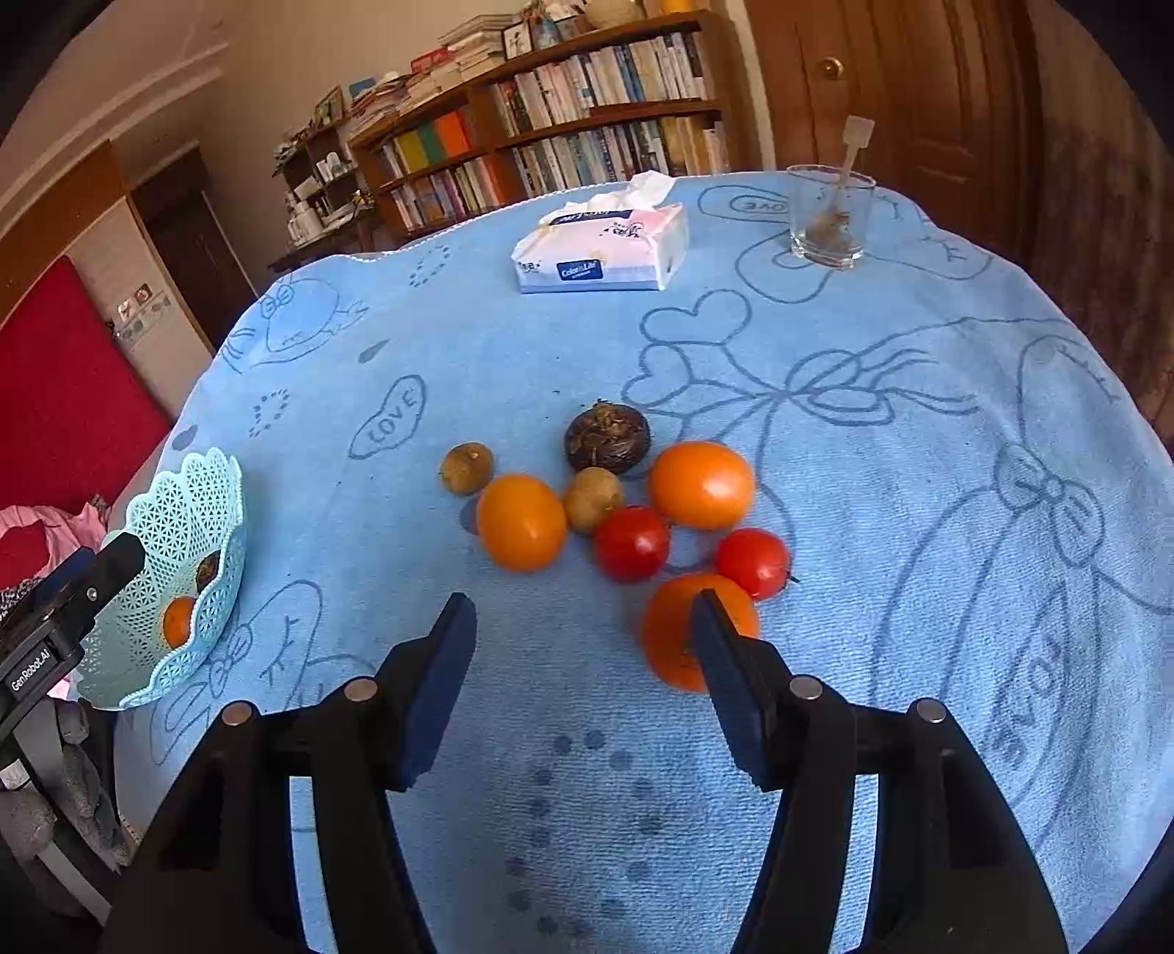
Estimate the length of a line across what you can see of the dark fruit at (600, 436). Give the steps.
Physical size ≈ 4.0 cm
Endpoints: (564, 434), (651, 440)
Apparent size = √((651 - 564)² + (440 - 434)²) = 87 px
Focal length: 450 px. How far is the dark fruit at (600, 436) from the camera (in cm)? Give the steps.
Distance = focal length · physical size / apparent size = 450 · 4.0 / 87 = 20.7 cm
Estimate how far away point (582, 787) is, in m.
0.127
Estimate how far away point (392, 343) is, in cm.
37.2
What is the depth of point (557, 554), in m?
0.181
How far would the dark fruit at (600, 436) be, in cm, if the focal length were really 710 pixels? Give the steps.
Distance = focal length · physical size / apparent size = 710 · 4.0 / 87 = 32.6 cm
